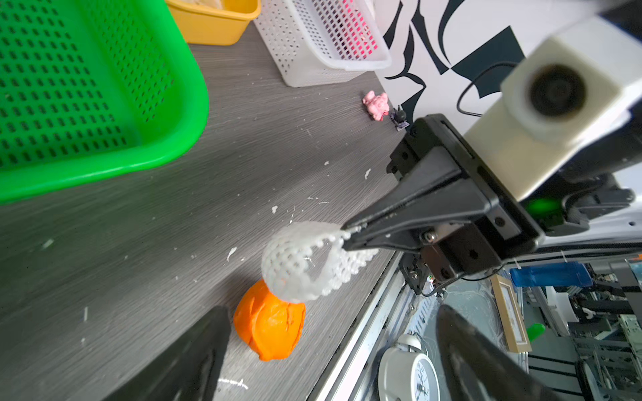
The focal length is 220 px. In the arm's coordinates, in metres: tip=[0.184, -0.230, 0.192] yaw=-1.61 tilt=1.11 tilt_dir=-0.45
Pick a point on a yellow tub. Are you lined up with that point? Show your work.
Yellow tub: at (208, 25)
Spot straight below the gripper: (212, 320)
Gap right in the picture ≈ -0.086 m
Gap up in the picture ≈ 0.299 m
Picture right, in the arm's axes = (cos(yaw), sin(yaw)) = (cos(-1.61), sin(-1.61)) = (-0.039, -0.999)
Picture up, in the arm's axes = (-sin(yaw), cos(yaw)) = (0.999, -0.039)
Move = gap right · picture right + gap up · picture up = -0.086 · (-0.039, -0.999) + 0.299 · (0.999, -0.039) = (0.302, 0.074) m
Goal = tip + move = (0.184, -0.230) + (0.302, 0.074) = (0.486, -0.156) m
Distance to move = √(0.302² + 0.074²) = 0.311 m
Lined up (within 0.02 m)? 0.311 ≥ 0.02, so no
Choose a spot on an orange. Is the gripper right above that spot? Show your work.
Orange: at (268, 319)
Spot straight below the gripper: (212, 320)
Gap right in the picture ≈ 0.030 m
Gap up in the picture ≈ 0.001 m
Picture right, in the arm's axes = (cos(yaw), sin(yaw)) = (cos(-1.61), sin(-1.61)) = (-0.039, -0.999)
Picture up, in the arm's axes = (-sin(yaw), cos(yaw)) = (0.999, -0.039)
Move = gap right · picture right + gap up · picture up = 0.030 · (-0.039, -0.999) + 0.001 · (0.999, -0.039) = (0.000, -0.030) m
Goal = tip + move = (0.184, -0.230) + (0.000, -0.030) = (0.184, -0.260) m
Distance to move = √(0.000² + (-0.030)²) = 0.030 m
Lined up (within 0.02 m)? 0.030 ≥ 0.02, so no
